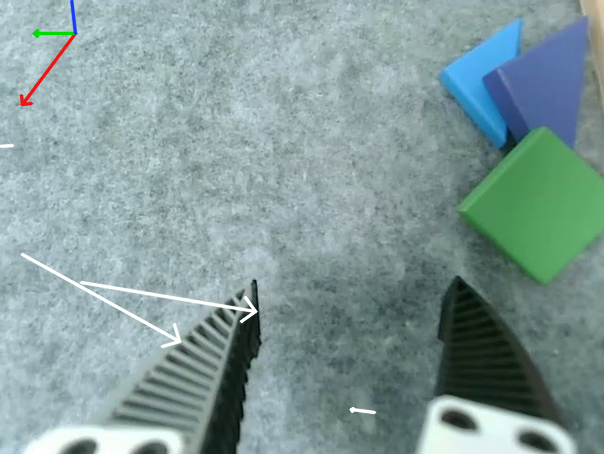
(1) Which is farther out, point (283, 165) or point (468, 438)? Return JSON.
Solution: {"result": "point (283, 165)"}
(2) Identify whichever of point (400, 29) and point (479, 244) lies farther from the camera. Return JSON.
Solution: {"result": "point (400, 29)"}
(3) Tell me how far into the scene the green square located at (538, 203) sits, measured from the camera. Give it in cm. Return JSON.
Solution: {"result_cm": 12.8}
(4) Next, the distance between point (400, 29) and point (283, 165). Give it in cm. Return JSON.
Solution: {"result_cm": 7.0}
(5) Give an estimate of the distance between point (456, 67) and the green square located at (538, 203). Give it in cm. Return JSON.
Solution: {"result_cm": 5.6}
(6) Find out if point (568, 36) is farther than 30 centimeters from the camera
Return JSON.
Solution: {"result": false}
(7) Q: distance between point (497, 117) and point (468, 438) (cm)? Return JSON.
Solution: {"result_cm": 11.1}
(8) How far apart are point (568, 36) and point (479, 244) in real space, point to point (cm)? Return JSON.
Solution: {"result_cm": 7.4}
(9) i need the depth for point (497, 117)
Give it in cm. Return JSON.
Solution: {"result_cm": 14.4}
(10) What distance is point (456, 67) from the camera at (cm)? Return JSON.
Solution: {"result_cm": 15.0}
